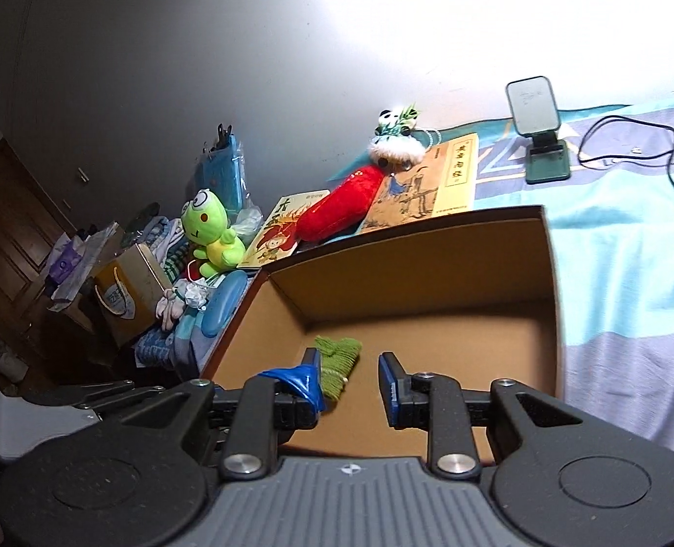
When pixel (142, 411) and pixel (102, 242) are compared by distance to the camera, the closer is pixel (142, 411).
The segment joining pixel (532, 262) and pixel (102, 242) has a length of 119cm.
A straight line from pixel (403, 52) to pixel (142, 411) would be 64cm long.
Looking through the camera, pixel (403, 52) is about 54cm away.
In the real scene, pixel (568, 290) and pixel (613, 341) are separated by 8cm, point to point.
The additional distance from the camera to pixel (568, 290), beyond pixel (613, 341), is 7cm.
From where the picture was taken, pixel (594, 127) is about 43cm away.
